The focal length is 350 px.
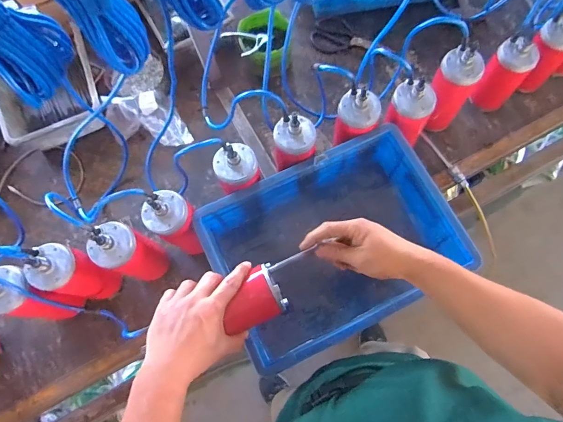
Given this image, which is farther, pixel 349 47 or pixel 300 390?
pixel 349 47

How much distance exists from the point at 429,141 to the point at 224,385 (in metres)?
1.22

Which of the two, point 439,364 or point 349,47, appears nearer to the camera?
point 439,364

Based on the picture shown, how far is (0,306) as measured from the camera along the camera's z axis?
21.77 inches

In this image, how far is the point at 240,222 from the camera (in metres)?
0.63

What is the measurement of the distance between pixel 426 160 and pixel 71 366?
83.3 cm

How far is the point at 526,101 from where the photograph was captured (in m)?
0.79

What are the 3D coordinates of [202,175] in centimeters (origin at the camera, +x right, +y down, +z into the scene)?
(-17.2, -7.5, 78.8)

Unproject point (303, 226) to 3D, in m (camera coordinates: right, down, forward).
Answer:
(0.042, 0.031, 0.658)

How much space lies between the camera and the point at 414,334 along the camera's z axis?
127.2 centimetres

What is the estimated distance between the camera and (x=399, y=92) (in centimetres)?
63.0

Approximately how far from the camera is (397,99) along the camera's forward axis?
0.63 metres

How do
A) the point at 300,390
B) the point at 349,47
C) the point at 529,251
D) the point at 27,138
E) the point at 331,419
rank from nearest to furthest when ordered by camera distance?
the point at 331,419 → the point at 300,390 → the point at 27,138 → the point at 349,47 → the point at 529,251

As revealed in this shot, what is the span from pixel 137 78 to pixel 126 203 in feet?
0.96

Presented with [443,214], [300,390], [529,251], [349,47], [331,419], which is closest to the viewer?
[331,419]

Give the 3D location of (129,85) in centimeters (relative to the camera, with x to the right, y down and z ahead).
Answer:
(-34.4, -28.2, 84.3)

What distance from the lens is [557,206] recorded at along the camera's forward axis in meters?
1.45

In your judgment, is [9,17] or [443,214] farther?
[443,214]

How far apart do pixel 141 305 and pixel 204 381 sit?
2.823 feet

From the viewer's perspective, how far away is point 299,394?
515 millimetres

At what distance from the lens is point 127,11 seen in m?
0.44

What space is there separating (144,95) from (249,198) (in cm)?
36.3

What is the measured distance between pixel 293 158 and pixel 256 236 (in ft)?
0.51
